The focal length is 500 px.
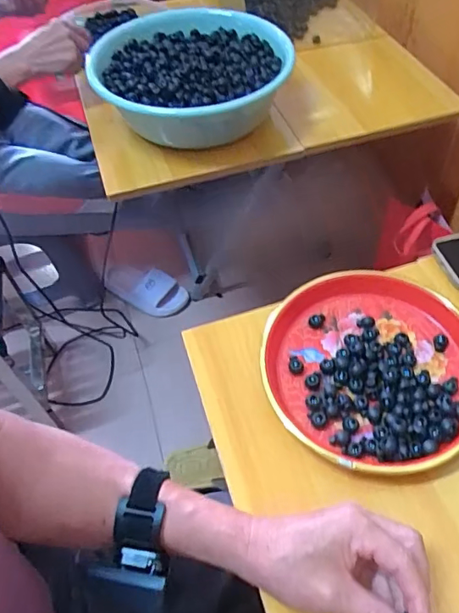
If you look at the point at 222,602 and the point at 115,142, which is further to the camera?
the point at 115,142

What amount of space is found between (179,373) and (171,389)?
0.123 ft

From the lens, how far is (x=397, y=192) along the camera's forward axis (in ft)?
3.11

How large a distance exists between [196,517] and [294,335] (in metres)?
0.22

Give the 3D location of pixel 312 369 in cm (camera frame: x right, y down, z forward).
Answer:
(8.6, 6.3, 50.8)

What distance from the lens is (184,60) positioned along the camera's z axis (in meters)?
0.68

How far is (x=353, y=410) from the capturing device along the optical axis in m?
0.47

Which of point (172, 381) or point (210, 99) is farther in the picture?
point (172, 381)

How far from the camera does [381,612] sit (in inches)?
13.55

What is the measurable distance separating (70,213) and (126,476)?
63.7cm

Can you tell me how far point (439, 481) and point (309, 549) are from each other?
0.16m

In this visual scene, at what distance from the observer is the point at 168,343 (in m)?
1.06

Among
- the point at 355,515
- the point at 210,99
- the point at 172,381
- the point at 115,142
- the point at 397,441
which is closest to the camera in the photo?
the point at 355,515

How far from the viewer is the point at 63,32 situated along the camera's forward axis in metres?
0.70

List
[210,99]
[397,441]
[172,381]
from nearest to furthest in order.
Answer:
[397,441], [210,99], [172,381]

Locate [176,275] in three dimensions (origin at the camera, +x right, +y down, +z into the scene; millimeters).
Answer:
(-117, -72, 1139)

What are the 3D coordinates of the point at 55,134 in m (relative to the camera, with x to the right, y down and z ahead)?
(-0.313, -0.313, 0.928)

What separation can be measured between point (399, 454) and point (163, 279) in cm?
77.6

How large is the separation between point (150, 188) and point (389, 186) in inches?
19.77

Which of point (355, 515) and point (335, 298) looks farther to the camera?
point (335, 298)

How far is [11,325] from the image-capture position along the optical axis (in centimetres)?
104.1

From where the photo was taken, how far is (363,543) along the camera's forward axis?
343 millimetres

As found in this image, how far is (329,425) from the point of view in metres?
0.47
